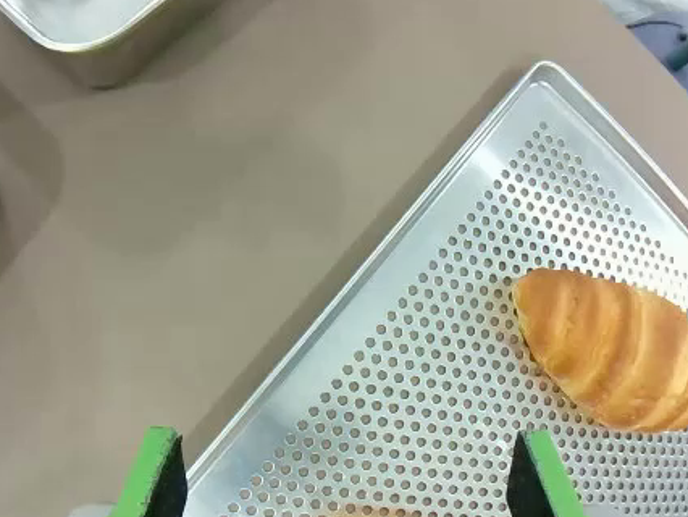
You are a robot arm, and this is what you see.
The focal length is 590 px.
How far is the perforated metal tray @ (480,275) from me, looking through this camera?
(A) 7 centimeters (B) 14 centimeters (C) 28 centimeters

C

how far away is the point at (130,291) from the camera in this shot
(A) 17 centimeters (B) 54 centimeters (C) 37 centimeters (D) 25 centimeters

D

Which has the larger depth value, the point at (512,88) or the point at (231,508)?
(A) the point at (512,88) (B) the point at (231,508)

A

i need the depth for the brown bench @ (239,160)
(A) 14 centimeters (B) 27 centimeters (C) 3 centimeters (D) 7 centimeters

B

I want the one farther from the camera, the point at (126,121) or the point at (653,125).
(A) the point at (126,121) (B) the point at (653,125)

B

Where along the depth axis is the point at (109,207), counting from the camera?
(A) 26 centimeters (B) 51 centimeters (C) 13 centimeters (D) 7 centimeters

A

